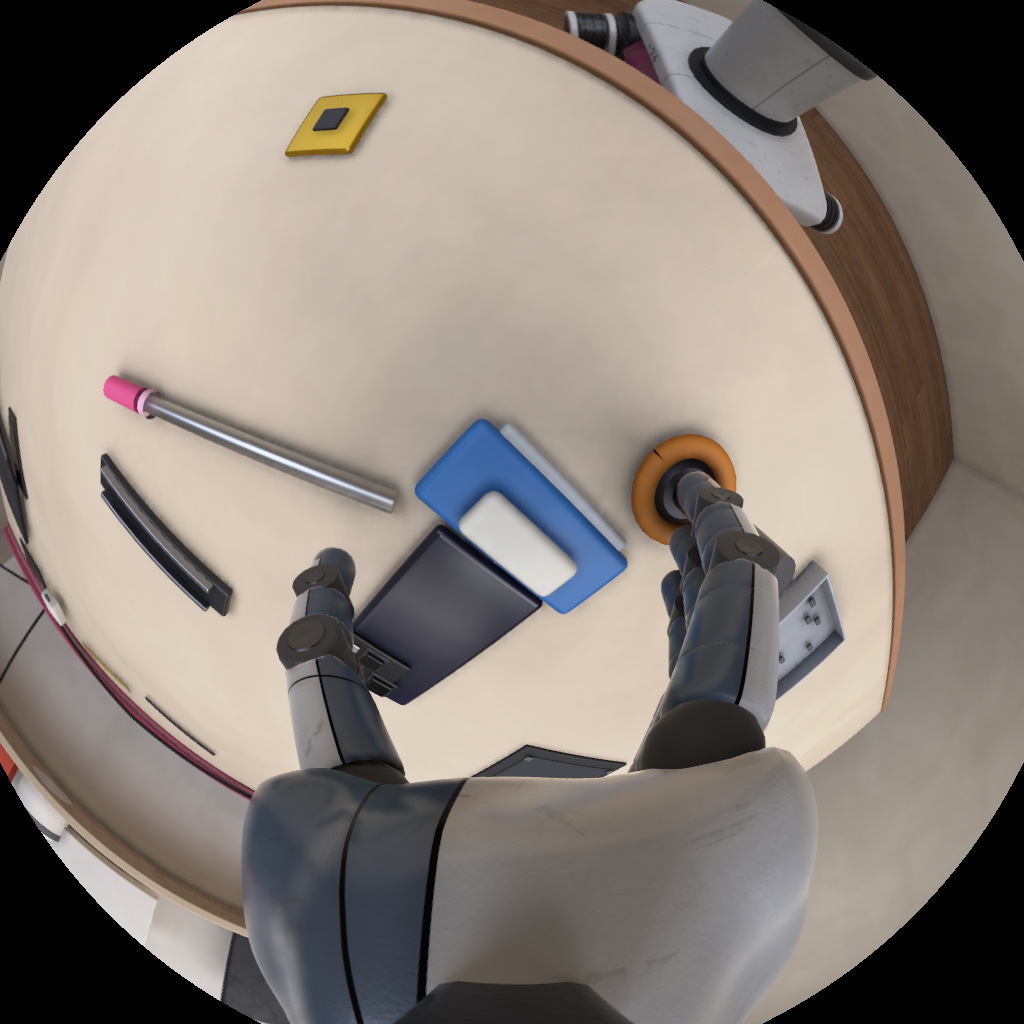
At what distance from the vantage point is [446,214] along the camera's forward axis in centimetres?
10.8

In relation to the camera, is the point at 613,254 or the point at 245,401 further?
the point at 245,401

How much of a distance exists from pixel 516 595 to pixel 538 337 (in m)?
0.13

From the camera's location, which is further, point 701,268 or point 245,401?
point 245,401

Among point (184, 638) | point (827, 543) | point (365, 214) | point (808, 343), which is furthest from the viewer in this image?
point (184, 638)

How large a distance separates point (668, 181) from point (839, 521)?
0.819ft

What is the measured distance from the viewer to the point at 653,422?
0.15 metres

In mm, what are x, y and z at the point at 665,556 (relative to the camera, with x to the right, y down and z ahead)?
(88, 25, 182)

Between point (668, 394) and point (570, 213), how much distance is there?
0.10 meters

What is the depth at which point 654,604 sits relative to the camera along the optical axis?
0.20 metres

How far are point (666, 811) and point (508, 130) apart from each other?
8.48 inches

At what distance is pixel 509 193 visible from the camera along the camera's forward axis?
0.342 ft

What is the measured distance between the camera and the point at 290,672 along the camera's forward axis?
7.0cm

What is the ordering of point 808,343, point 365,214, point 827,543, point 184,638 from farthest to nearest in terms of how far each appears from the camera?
point 184,638 > point 827,543 > point 808,343 > point 365,214

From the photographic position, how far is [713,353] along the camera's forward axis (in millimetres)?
134

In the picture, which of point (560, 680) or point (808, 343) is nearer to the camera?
point (808, 343)

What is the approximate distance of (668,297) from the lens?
124 millimetres

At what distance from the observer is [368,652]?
0.20m

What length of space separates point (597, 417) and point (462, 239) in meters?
0.10

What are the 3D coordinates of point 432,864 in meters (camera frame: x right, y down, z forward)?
(-0.007, 0.030, 0.018)

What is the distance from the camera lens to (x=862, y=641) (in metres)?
0.25

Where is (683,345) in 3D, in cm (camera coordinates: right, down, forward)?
(8.0, -7.8, 13.3)

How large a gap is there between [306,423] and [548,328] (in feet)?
0.41
